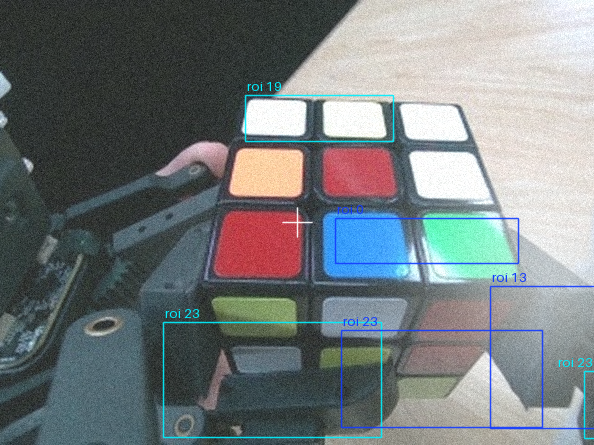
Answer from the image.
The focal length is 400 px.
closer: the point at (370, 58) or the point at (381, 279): point at (381, 279)
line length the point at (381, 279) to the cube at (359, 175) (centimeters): 2.4
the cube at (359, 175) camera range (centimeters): 8.2
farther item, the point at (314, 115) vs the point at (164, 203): point at (164, 203)
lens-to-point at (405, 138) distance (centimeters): 8.9
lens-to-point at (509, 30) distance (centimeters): 29.9
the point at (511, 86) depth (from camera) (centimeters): 26.2
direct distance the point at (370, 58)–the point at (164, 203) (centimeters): 31.8
